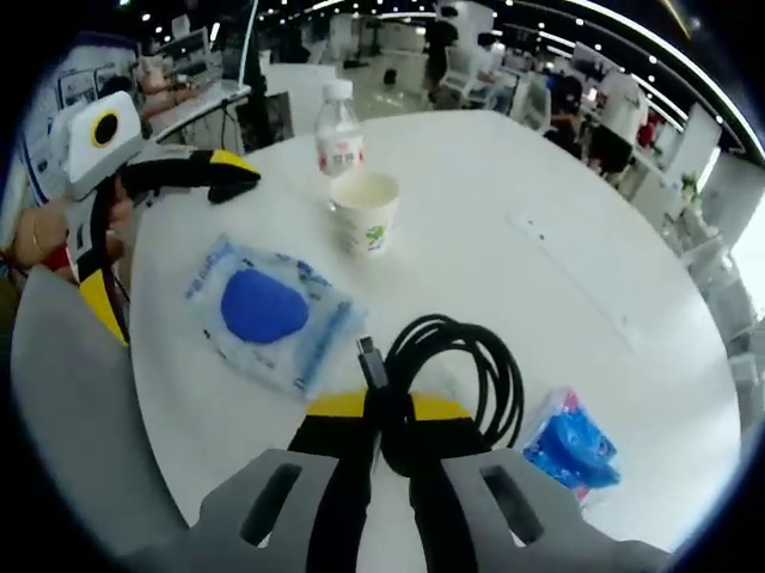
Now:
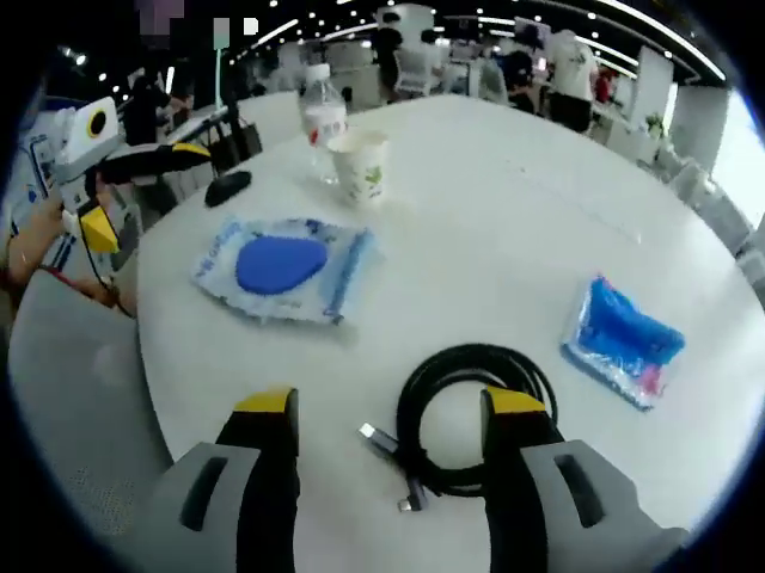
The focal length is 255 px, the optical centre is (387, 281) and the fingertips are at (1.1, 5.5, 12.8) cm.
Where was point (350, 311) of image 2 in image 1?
[320, 389]
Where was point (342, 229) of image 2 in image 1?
[328, 289]
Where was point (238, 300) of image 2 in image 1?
[219, 340]
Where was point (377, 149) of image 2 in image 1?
[381, 210]
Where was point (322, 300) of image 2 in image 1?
[295, 368]
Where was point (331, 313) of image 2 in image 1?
[302, 386]
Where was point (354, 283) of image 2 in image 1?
[327, 361]
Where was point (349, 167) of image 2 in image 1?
[348, 222]
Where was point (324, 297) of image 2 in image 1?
[297, 366]
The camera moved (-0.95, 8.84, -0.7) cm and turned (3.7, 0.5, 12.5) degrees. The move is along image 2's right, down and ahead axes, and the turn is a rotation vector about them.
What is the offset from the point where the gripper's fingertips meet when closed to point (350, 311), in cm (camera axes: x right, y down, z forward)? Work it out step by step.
Match in image 1: (320, 389)
Lens distortion: too large to triangulate
Depth ≈ 18.1 cm
Right of the camera = (x - centre x) × depth / focal length = (350 - 387) × 18.1 / 255 = -2.6 cm
Down from the camera = (y - centre y) × depth / focal length = (311 - 281) × 18.1 / 255 = 2.1 cm
From the fingertips = (right, down, depth) - fingertips = (-2.6, 2.1, 18.1) - (1.1, 5.5, 12.8) = (-3.7, -3.4, 5.3) cm
Between the fingers? no
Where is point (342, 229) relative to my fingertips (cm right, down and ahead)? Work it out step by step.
Match in image 1: (328, 289)
Lens distortion: small
Corrected for the turn = (328, 289) rotated by (-3.7, -0.5, -12.5) degrees = (330, 318)
Parallax in y = 318 - 229 = 89 px
Pixels from centre = 318 - 281 = 37 px
Depth = (focal length × move down - pixels from centre × move ahead) / parallax = (255 × 8.84 - 37 × (-0.7)) / 89 = (2254.2 - (-25.9)) / 89 = 2280.1 / 89 = 25.6 cm
Right of the camera ≈ -4.7 cm
Down from the camera ≈ -5.4 cm
From the fingertips = (right, down, depth) - fingertips = (-4.7, -5.4, 25.6) - (1.1, 5.5, 12.8) = (-5.8, -10.9, 12.8) cm
Between the fingers? no
